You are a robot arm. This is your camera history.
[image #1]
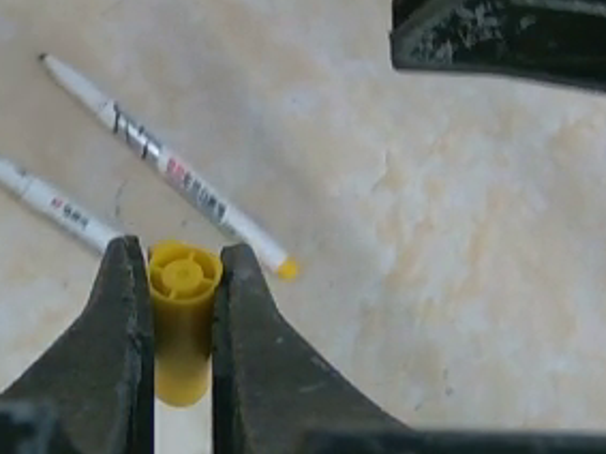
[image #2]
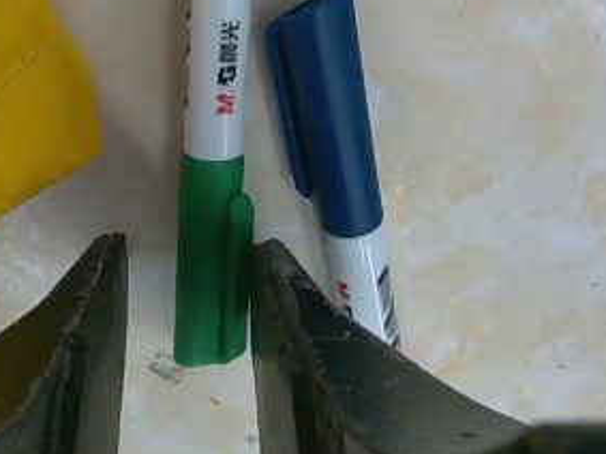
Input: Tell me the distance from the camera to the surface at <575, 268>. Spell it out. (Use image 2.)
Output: seventeen centimetres
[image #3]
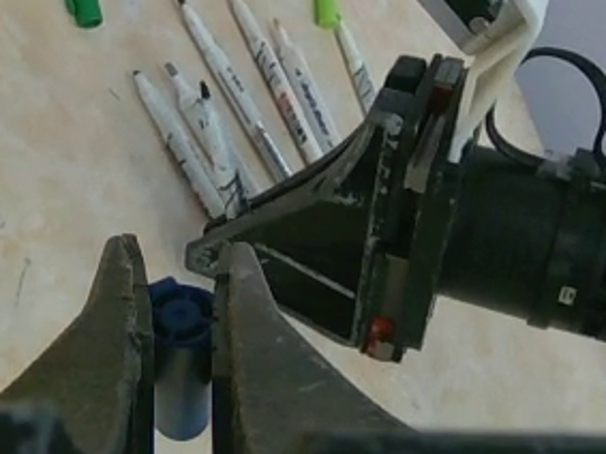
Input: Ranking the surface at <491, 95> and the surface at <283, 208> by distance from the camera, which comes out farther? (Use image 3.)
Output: the surface at <283, 208>
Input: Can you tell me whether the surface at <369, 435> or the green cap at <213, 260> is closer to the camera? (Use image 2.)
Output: the surface at <369, 435>
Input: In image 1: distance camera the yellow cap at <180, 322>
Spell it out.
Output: ten centimetres
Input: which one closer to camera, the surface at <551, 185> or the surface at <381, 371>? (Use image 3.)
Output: the surface at <551, 185>
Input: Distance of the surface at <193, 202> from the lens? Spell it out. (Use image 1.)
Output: thirty-three centimetres
